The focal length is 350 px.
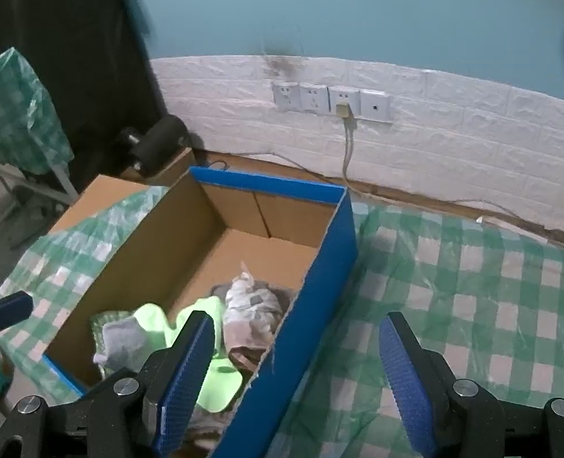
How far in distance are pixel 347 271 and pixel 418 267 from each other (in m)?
0.092

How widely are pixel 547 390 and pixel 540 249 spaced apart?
185 millimetres

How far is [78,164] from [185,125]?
396mm

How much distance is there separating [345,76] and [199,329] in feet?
2.736

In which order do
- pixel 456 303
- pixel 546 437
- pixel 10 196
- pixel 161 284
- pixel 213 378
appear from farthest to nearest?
pixel 10 196
pixel 161 284
pixel 456 303
pixel 213 378
pixel 546 437

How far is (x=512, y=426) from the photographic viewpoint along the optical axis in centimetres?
6.0

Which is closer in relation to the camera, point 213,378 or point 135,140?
point 213,378

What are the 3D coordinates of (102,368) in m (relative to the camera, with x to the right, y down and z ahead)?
(-0.180, 0.138, 0.296)

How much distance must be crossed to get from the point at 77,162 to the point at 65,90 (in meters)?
0.237

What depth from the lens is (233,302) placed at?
1.065 ft

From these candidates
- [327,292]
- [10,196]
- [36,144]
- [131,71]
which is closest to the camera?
[327,292]

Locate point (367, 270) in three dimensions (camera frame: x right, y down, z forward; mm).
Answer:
(102, 50, 407)

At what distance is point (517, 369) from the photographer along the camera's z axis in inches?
12.08

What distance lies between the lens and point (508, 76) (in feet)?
1.921

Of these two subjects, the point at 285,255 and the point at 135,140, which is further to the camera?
the point at 135,140

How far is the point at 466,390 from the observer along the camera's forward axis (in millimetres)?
71

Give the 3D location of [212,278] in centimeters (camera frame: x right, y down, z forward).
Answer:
(-9.3, 6.6, 45.9)

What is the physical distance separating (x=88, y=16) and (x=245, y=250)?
35.95 inches

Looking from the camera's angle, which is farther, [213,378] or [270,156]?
[270,156]

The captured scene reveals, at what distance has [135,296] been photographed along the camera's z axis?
404mm

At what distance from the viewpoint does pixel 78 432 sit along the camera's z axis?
0.203 feet

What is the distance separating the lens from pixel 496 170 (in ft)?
2.498

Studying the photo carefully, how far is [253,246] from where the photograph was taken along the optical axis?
1.581 ft
